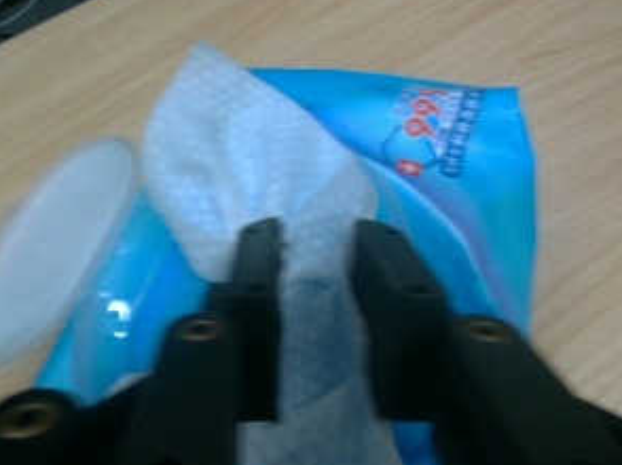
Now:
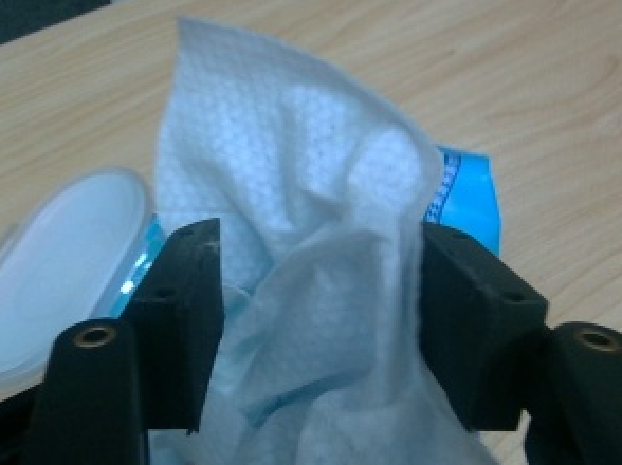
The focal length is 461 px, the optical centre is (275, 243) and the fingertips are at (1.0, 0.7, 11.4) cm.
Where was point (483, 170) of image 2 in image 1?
[511, 102]
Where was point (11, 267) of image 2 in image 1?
[7, 248]
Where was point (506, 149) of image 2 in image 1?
[544, 91]
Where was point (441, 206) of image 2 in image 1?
[462, 145]
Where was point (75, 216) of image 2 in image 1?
[64, 188]
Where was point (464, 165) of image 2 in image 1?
[488, 99]
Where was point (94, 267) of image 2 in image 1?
[80, 238]
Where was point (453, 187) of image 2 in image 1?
[476, 122]
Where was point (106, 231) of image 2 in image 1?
[96, 200]
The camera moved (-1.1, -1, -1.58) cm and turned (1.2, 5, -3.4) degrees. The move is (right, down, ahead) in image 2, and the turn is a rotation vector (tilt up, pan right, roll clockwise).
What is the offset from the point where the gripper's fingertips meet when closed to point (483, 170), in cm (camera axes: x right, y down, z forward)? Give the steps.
Match in image 1: (511, 102)
Lens distortion: small
Without the rotation = (511, 102) rotated by (-1.2, -5, 3.4) degrees = (468, 130)
Shift in y = 130 - 170 = -40 px
Pixels from centre = 130 - 243 = -113 px
Depth = (focal length · move down - pixels from centre · move ahead) / shift = (461 · (-1) - (-113) · (-1.58)) / (-40) = (-461 - 178.54) / (-40) = -639.54 / (-40) = 16.0 cm
Right of the camera = (x - centre x) · depth / focal length = (483 - 275) · 16.0 / 461 = 7.2 cm
Down from the camera = (y - centre y) · depth / focal length = (170 - 243) · 16.0 / 461 = -2.5 cm
Offset = (right, down, depth) - fingertips = (7.2, -2.5, 16.0) - (1.0, 0.7, 11.4) = (6.2, -3.2, 4.6) cm
Between the fingers? no
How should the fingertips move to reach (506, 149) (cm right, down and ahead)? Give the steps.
Match in image 1: (544, 91)
Lens distortion: small
Without the rotation = (544, 91) rotated by (-1.2, -5, 3.4) degrees = (499, 122)
Shift in y = 122 - 149 = -27 px
Pixels from centre = 122 - 243 = -121 px
Depth = (focal length · move down - pixels from centre · move ahead) / shift = (461 · (-1) - (-121) · (-1.58)) / (-27) = (-461 - 191.18) / (-27) = -652.18 / (-27) = 24.2 cm
Right of the camera ≈ 12.3 cm
Down from the camera ≈ -5.0 cm
Offset = (right, down, depth) - fingertips = (12.3, -5.0, 24.2) - (1.0, 0.7, 11.4) = (11.3, -5.7, 12.8) cm
Between the fingers? no
